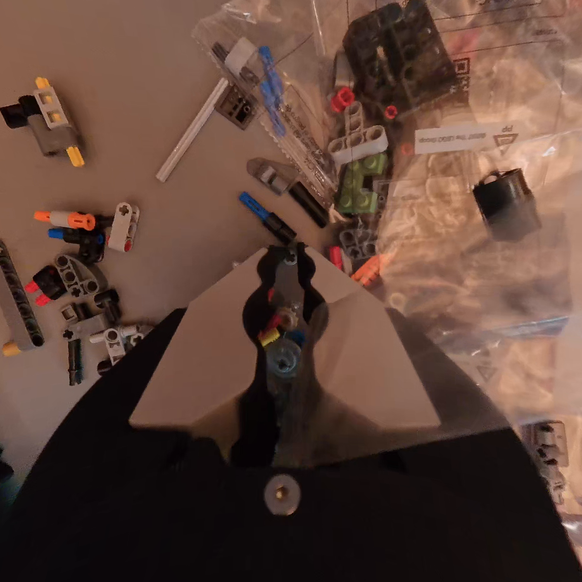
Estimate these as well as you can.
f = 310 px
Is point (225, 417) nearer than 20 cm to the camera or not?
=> Yes.
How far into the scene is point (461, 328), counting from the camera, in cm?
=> 13.6 cm.
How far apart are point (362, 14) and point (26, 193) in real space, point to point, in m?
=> 0.173 m.
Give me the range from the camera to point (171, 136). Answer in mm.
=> 146 mm.
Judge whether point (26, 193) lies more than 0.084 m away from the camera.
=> Yes.
